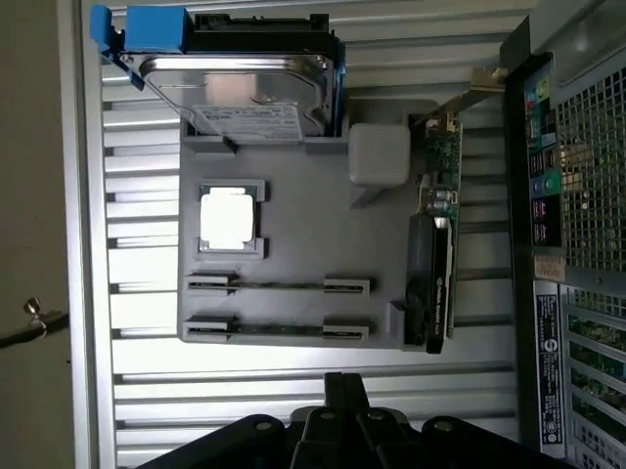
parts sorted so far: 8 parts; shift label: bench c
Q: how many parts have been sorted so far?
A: 8 parts
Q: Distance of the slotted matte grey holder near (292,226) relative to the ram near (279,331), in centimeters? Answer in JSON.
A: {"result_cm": 8.7}
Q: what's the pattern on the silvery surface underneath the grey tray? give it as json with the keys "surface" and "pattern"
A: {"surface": "silvery metal", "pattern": "parallel horizontal ridges"}
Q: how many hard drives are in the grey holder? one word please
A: one
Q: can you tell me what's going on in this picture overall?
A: a camera looks down at a grey holder with computer parts slotted into it, including a hard drive, a chip, thin memory sticks and an expansion card. it sits on a ridged metal surface, with part of an open computer case along the right side. the dark gripper pokes in at the bottom edge.
